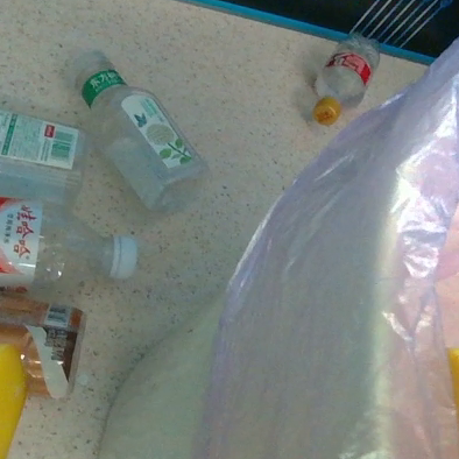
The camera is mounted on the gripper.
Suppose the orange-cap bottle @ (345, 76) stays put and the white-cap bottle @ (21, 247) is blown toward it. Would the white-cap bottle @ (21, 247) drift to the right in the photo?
yes
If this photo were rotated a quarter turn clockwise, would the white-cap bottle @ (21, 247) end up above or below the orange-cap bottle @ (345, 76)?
above
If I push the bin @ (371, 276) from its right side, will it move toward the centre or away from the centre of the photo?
toward the centre
